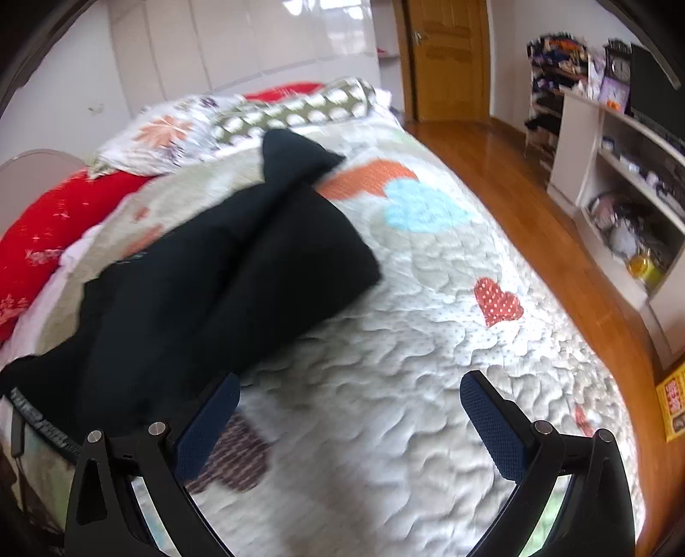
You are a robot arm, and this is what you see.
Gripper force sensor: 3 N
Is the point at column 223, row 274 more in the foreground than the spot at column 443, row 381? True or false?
False.
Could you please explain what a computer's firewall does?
A firewall filters network traffic to help block unwanted connections.
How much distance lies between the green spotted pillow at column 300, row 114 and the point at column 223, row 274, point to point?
53 cm.
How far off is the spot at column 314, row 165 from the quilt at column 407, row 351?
17 cm.
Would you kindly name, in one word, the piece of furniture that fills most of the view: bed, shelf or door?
Bed
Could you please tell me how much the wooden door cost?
I'm sorry, but the photo can't tell me the door's price.
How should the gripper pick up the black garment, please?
Pinch a raised fold gently, then lift slowly.
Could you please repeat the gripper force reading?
The gripper force sensor reads 3 N.
